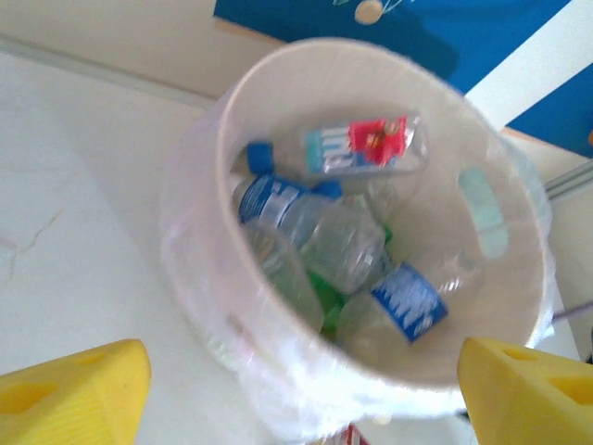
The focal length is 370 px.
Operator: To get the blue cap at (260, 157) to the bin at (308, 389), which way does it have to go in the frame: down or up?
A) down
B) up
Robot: A
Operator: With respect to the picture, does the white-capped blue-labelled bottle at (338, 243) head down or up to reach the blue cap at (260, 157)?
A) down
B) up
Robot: B
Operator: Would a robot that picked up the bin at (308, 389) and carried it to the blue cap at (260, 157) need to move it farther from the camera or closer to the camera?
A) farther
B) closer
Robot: A
